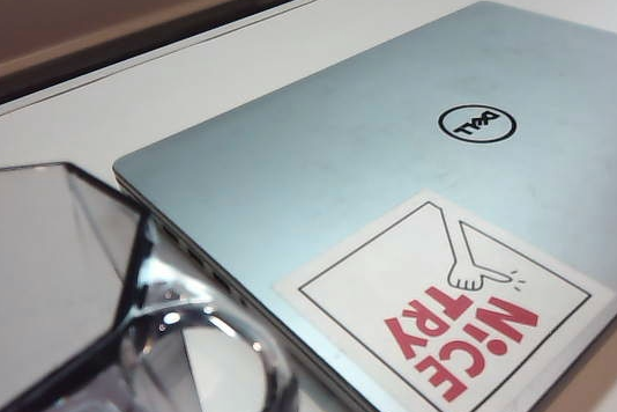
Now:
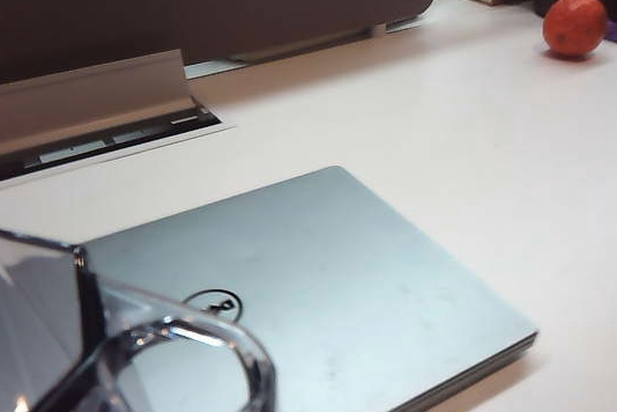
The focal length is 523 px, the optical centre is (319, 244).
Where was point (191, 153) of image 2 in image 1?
[293, 23]
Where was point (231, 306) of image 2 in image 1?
[494, 115]
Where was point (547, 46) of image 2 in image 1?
out of view
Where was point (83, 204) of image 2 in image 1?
[214, 78]
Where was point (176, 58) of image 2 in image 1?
out of view
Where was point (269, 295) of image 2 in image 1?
[527, 101]
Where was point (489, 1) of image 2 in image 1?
out of view
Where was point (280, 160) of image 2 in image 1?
[396, 16]
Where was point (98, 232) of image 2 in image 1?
[254, 97]
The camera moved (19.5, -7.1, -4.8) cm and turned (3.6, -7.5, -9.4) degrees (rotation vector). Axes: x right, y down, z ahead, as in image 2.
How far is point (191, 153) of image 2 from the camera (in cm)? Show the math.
Same point in image 1: (293, 23)
Lens distortion: small
Corrected for the turn = (293, 23) rotated by (-3.6, 7.5, 9.4) degrees = (394, 64)
Shift in x = 394 - 191 = 203 px
Pixels from centre = 394 - 319 = 75 px
Depth = (focal length × move right - pixels from centre × move ahead) / shift = (523 × 19.5 - 75 × (-4.8)) / 203 = (10198.5 - (-360)) / 203 = 10558.5 / 203 = 52.0 cm
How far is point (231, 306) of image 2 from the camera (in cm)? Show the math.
Same point in image 1: (494, 115)
Lens distortion: small
Corrected for the turn = (494, 115) rotated by (-3.6, 7.5, 9.4) degrees = (588, 180)
Shift in x = 588 - 231 = 357 px
Pixels from centre = 588 - 319 = 269 px
Depth = (focal length × move right - pixels from centre × move ahead) / shift = (523 × 19.5 - 269 × (-4.8)) / 357 = (10198.5 - (-1291.2)) / 357 = 11489.7 / 357 = 32.2 cm
